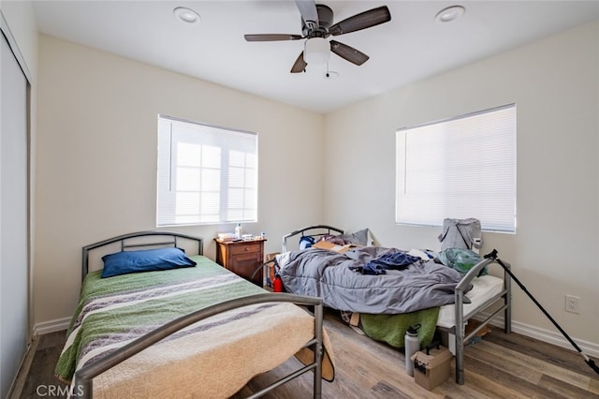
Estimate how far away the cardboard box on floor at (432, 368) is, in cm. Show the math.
Edges: (432, 348), (432, 390)
True size ≈ 27.9 cm
Apparent size = 390 − 348 = 42 px
Focal length ≈ 270 px
Depth = focal length × true size ÷ apparent size = 270 × 27.9 ÷ 42 = 179.4 cm
